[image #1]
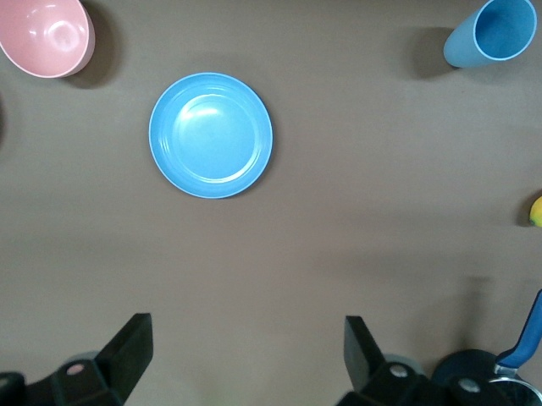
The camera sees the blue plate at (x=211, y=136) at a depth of 541 millimeters.
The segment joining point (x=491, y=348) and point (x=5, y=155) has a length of 951 millimeters.
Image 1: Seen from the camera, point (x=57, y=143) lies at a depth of 554 millimeters.
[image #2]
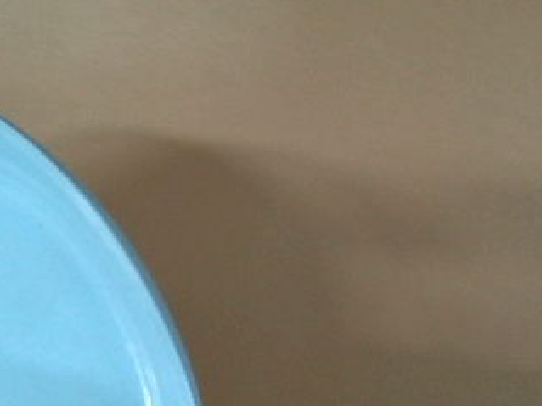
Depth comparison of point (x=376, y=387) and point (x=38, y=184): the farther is point (x=376, y=387).
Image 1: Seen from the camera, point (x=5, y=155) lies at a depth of 560 millimeters.
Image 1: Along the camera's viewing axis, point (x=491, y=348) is 619 millimeters out.
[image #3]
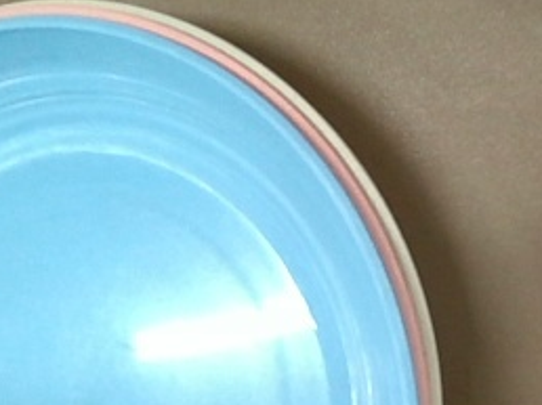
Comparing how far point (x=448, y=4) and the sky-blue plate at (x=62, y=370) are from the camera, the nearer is point (x=448, y=4).
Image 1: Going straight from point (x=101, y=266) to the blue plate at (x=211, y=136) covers 317 millimeters.
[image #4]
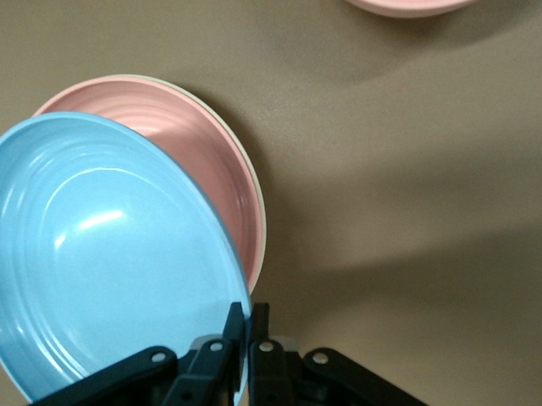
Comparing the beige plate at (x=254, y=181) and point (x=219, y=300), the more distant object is the beige plate at (x=254, y=181).
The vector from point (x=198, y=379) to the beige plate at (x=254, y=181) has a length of 130 millimeters.
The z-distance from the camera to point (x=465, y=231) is 208 millimeters.
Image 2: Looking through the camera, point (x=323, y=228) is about 292 millimeters away.
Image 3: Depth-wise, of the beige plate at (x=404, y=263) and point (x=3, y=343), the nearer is the beige plate at (x=404, y=263).
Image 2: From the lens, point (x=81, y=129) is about 295 millimeters away.
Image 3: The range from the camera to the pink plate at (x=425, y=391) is 182 millimeters.
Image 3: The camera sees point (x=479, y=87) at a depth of 201 millimeters.
